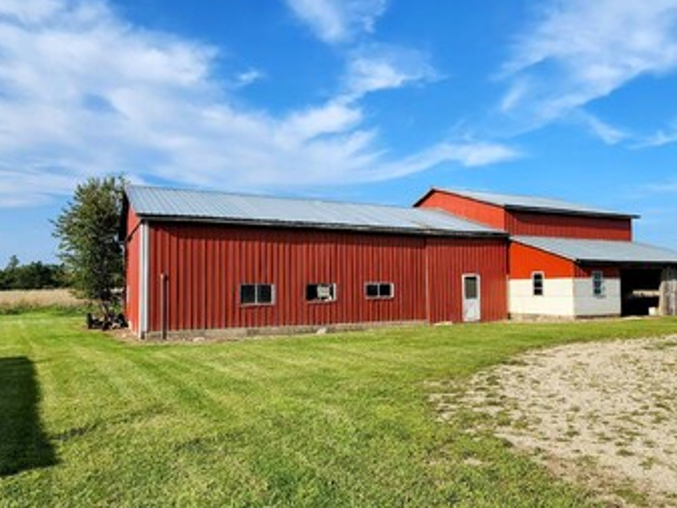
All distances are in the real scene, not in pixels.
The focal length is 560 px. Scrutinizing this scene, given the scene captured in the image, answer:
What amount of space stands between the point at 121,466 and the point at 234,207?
18200mm

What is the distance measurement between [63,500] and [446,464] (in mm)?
3745

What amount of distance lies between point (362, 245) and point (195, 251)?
286 inches

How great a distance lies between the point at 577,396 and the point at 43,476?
7865 mm

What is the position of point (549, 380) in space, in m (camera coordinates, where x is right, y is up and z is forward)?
(4.19, -2.52, 10.69)

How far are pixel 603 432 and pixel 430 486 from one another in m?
3.13

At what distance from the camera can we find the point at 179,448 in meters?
6.69

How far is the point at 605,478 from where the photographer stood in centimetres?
536

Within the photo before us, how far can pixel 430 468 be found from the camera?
18.9ft

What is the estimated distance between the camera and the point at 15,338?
21.5m

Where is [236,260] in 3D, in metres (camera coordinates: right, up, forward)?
(-3.93, -0.28, 21.98)

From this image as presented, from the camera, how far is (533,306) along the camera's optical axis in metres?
28.2

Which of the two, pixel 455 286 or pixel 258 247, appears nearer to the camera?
pixel 258 247

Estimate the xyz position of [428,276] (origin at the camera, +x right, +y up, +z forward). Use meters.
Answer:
(4.40, -1.10, 26.54)

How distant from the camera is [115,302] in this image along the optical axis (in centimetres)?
3356

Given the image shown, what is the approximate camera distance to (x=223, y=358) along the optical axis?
49.1 ft

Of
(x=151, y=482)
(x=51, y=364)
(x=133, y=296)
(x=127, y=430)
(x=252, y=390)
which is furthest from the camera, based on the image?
(x=133, y=296)

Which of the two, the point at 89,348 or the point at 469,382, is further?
the point at 89,348

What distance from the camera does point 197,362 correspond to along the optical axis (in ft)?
46.9

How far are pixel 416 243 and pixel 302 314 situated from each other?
6.86 metres

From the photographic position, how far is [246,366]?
13328 mm

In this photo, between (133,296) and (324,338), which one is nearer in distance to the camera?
(324,338)

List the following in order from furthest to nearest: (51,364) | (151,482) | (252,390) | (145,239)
(145,239) > (51,364) > (252,390) > (151,482)
